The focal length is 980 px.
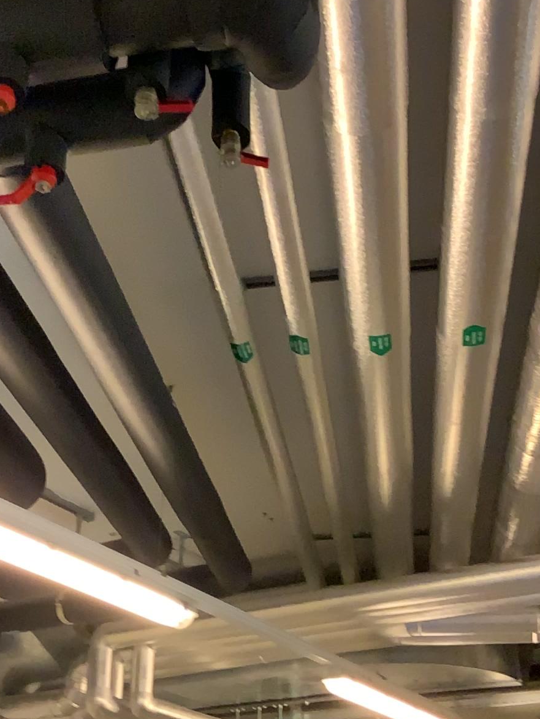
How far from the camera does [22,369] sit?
2.42 m

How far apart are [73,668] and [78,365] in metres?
3.03

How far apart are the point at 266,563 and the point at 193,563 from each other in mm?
798

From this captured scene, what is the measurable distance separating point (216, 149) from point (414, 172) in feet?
2.76

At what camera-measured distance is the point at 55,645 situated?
4.70 m

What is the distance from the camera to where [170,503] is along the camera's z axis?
10.3 feet

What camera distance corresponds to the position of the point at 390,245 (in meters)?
2.56

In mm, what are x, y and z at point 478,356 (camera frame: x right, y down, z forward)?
(644, -10, 3086)

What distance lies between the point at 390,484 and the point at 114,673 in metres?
1.92

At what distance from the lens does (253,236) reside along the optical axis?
2.52 meters

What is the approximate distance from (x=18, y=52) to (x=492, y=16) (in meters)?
0.97

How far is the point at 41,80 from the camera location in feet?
4.55

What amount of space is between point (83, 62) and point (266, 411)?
2362 mm

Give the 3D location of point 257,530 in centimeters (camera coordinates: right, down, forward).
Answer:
(-5, 75, 430)

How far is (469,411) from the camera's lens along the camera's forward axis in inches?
136

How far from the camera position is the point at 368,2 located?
6.05 feet

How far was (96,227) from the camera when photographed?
2686mm

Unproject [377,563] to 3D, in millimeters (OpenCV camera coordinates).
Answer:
(510, 971, 4713)
